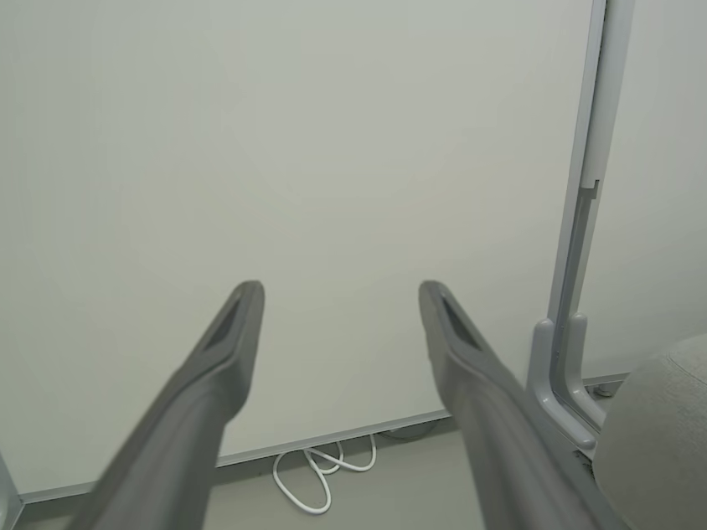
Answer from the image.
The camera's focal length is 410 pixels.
Distance, the spot at (418, 488) to the spot at (68, 160)?
A: 74 centimeters B: 145 centimeters
Answer:
A: 74 centimeters
Estimate the distance between the camera and the spot at (493, 310).
A: 75 centimeters B: 257 centimeters C: 139 centimeters
Answer:
A: 75 centimeters
In this picture, how far from the camera is the spot at (418, 488)?
A: 72 centimeters B: 149 centimeters C: 309 centimeters
Answer:
A: 72 centimeters
How far away does the spot at (172, 216) sit from the point where this was shot?
A: 55 centimeters B: 35 centimeters
Answer:
A: 55 centimeters
Let me check the distance from the spot at (268, 100) to the spot at (324, 105).
A: 4 centimeters B: 8 centimeters
Answer:
B: 8 centimeters
